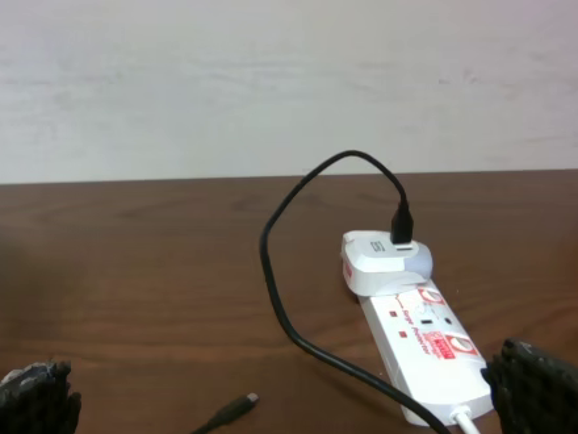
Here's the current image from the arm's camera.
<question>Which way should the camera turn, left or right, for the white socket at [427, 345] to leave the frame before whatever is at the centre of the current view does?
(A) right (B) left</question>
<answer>B</answer>
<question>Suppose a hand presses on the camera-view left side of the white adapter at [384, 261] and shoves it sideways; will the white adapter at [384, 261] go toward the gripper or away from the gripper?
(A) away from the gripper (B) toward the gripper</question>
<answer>A</answer>
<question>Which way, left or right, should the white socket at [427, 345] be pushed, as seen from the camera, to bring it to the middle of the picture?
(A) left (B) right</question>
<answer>A</answer>
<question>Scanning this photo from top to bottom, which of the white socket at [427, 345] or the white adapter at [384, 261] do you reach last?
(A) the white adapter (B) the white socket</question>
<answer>B</answer>
